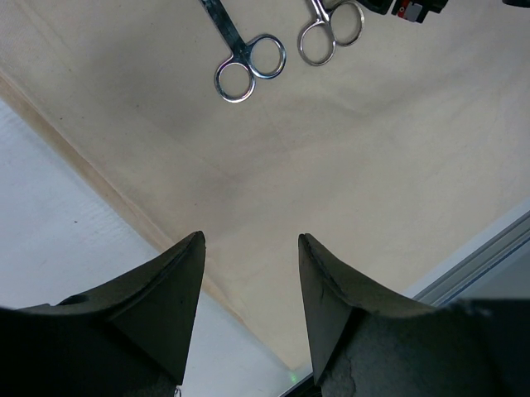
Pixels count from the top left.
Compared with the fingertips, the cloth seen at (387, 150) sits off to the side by 11 cm right.
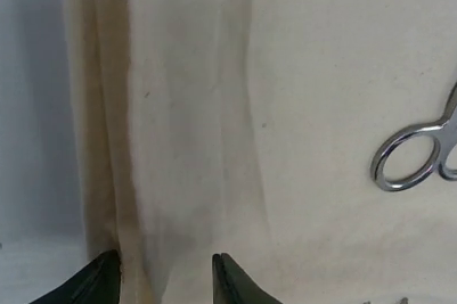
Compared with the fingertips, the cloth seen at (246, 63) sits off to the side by 2 cm right.
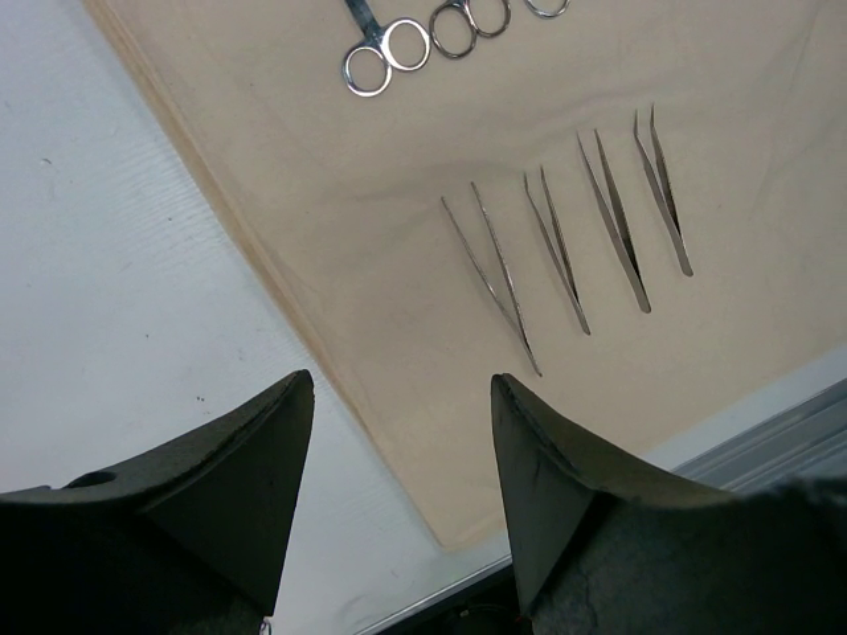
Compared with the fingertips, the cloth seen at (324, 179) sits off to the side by 5 cm left.
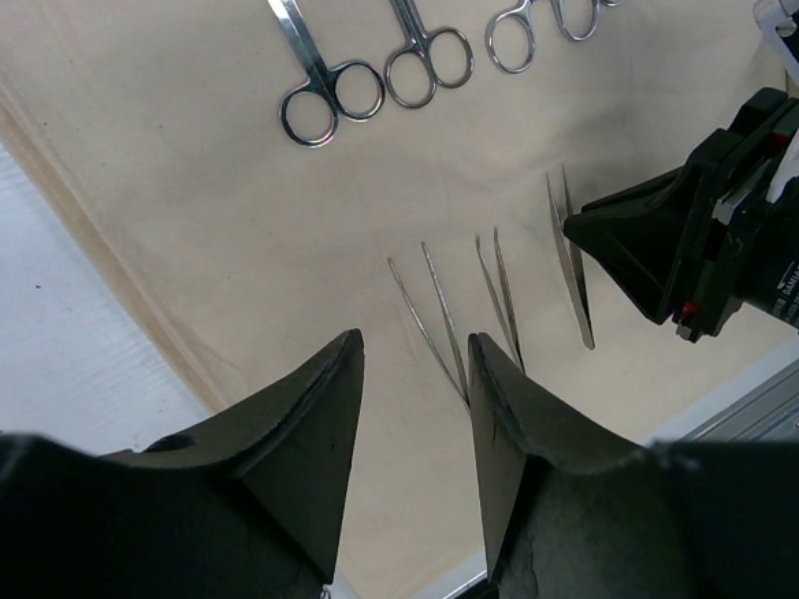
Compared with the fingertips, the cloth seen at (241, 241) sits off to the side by 9 cm left.
